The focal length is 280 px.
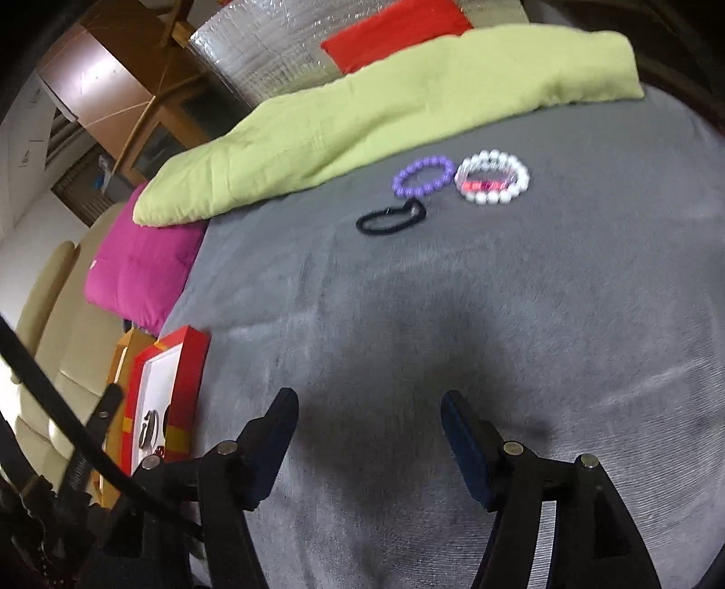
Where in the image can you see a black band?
(392,217)

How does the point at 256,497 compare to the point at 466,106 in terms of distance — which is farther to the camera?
the point at 466,106

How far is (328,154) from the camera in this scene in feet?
1.020

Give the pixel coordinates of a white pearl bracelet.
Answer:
(492, 178)

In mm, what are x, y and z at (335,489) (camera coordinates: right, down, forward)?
(-18, 97, 137)

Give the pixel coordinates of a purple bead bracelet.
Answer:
(424, 175)

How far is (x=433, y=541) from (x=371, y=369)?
0.346ft

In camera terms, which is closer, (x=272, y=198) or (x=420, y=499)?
(x=420, y=499)

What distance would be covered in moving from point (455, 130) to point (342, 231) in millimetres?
182

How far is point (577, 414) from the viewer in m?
0.094

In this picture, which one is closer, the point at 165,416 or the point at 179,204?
the point at 165,416

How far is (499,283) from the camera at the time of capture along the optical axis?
0.488ft

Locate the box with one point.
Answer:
(174, 384)

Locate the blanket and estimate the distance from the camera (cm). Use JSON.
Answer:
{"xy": [453, 339], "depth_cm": 14.8}

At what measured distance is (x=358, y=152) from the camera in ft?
1.006

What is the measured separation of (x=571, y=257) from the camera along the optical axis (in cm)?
13.0

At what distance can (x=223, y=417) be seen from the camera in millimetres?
216

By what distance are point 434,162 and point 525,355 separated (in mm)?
197

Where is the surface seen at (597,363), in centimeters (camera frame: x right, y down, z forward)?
(11.0, 2.1, 9.9)

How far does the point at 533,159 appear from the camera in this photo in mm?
181

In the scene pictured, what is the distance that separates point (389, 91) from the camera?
259 mm

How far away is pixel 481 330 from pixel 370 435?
8.3 centimetres
